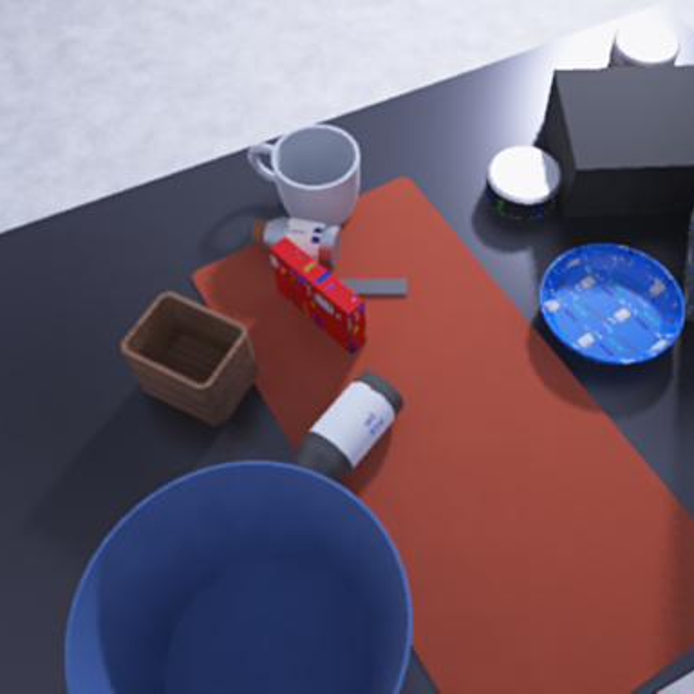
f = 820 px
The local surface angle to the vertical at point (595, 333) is 90°.
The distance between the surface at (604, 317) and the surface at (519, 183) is 18 cm.
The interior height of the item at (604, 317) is 2 cm.
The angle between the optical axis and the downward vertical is 31°.
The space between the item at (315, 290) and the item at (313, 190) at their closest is 6 cm.
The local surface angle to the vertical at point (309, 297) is 0°.
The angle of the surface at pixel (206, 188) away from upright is 90°.
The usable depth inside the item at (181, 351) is 7 cm.
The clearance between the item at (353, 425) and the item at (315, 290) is 4 cm.
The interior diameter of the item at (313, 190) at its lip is 9 cm.
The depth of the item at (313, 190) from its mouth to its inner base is 7 cm.
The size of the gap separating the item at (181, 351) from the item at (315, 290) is 8 cm.
